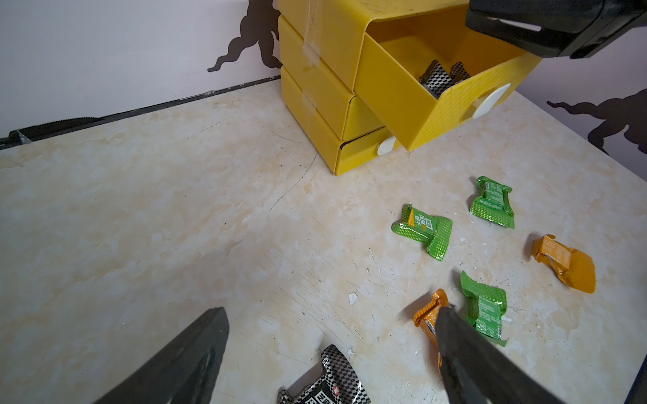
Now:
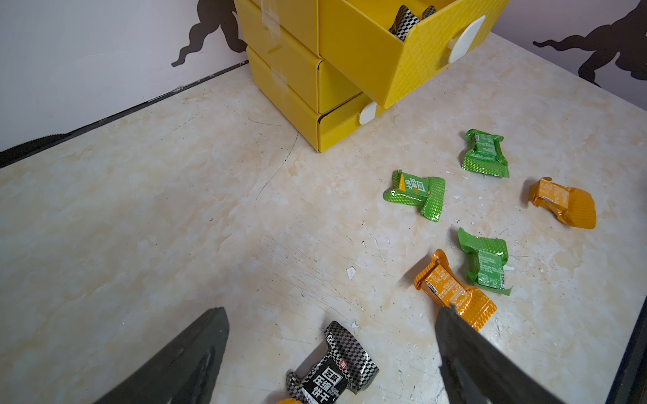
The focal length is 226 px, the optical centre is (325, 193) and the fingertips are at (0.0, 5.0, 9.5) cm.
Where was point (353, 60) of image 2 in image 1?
[386, 103]
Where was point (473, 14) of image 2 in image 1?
[499, 80]
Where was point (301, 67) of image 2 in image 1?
[333, 97]
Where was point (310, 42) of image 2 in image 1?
[347, 79]
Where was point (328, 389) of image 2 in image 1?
out of view
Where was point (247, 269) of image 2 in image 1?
[253, 278]
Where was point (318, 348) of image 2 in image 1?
[312, 369]
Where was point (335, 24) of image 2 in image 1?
[374, 70]
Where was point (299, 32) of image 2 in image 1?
[338, 68]
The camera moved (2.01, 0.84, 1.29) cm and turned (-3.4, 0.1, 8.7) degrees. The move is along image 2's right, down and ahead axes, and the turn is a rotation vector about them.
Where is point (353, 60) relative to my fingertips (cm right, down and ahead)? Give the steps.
Same point in image 1: (386, 103)
Lens distortion: small
With the camera's turn undone = (386, 103) rotated by (3.4, -0.1, -8.7) degrees = (372, 79)
Shift in x = 372 − 353 = 19 px
Pixels from centre = 372 − 325 = 47 px
Depth = (focal length × move right − pixels from centre × move ahead) ÷ shift = (226 × 2.01 − 47 × 1.29) ÷ 19 = (454.26 − 60.63) ÷ 19 = 393.63 ÷ 19 = 20.7 cm
Right of the camera ≈ 2.5 cm
Down from the camera ≈ -11.3 cm
Offset = (right, down, depth) − fingertips = (2.5, -11.3, 20.7) − (0.0, 5.0, 9.5) = (2.5, -16.3, 11.2) cm
Would closing now pinch that exact spot? no
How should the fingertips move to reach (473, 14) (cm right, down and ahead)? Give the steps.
Same point in image 1: (499, 80)
Lens distortion: small, but non-square pixels can throw off triangulation
Depth by eye ≈ 20.2 cm
Right of the camera ≈ 13.2 cm
Down from the camera ≈ -15.0 cm
Offset = (right, down, depth) − fingertips = (13.2, -15.0, 20.2) − (0.0, 5.0, 9.5) = (13.2, -20.0, 10.7) cm
Would closing now pinch that exact spot? no
